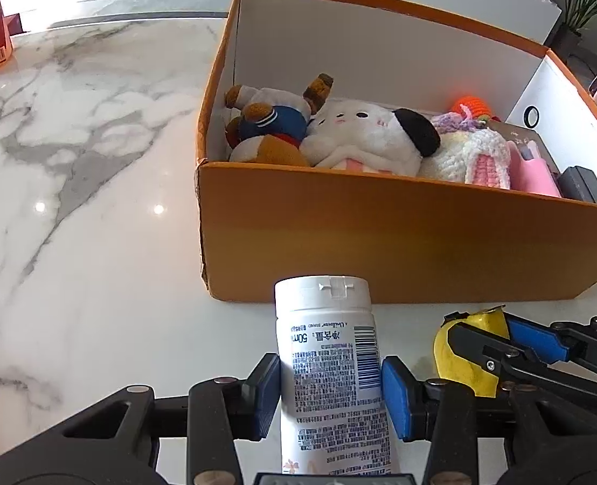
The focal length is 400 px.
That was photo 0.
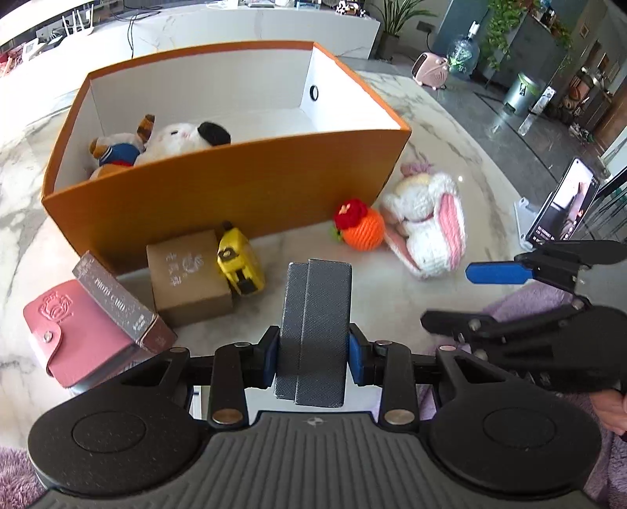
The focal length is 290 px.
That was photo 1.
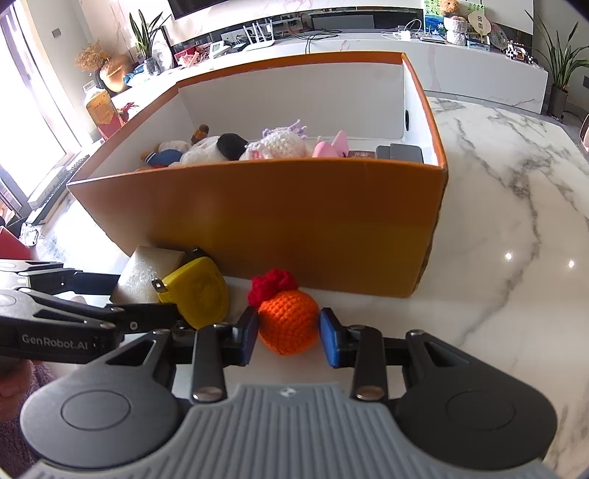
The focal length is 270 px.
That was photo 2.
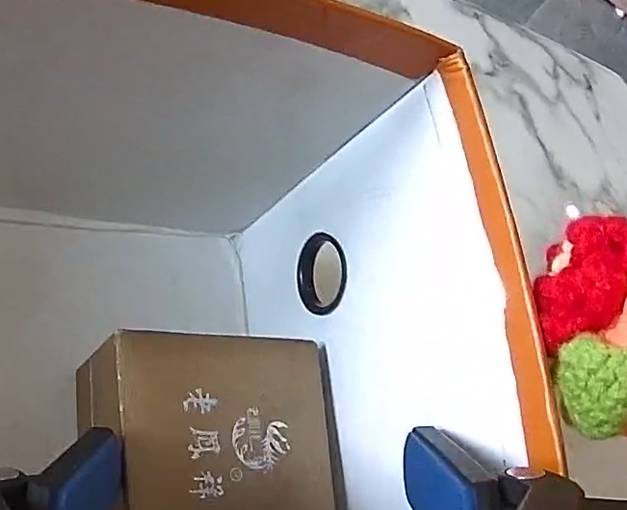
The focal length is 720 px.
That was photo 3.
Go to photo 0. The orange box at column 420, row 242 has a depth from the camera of 20 centimetres.
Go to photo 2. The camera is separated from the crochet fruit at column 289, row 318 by 14 centimetres.
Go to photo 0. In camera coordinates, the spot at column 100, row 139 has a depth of 31 centimetres.
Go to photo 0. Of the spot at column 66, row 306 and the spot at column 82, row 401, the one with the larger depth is the spot at column 66, row 306.
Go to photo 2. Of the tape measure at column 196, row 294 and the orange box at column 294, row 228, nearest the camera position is the orange box.
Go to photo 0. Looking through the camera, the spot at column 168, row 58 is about 39 centimetres away.
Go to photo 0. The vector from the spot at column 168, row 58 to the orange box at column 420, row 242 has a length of 34 centimetres.
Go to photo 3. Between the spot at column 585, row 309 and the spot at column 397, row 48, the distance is 8 centimetres.
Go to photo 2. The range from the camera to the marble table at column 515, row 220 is 21 centimetres.
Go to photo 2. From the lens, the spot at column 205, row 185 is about 15 centimetres away.
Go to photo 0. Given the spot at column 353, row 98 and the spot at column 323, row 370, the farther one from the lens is the spot at column 353, row 98.
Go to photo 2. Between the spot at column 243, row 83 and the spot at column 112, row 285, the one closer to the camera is the spot at column 112, row 285.
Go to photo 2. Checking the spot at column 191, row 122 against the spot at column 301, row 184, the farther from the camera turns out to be the spot at column 191, row 122.
